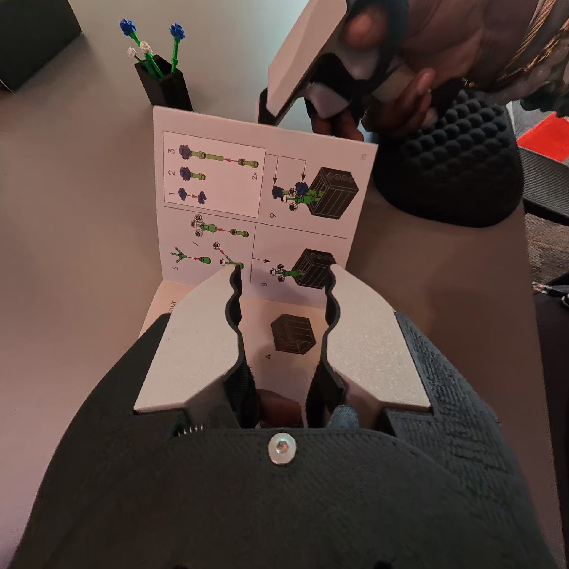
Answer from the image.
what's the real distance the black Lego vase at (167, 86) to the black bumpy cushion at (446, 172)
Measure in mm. about 249 mm
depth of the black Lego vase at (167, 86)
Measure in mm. about 207 mm
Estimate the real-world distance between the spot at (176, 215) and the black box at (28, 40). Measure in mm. about 280 mm
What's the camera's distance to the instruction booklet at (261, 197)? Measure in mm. about 137 mm
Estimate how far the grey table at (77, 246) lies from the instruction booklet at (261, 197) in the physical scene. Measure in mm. about 146 mm
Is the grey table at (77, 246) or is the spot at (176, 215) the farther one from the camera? the grey table at (77, 246)
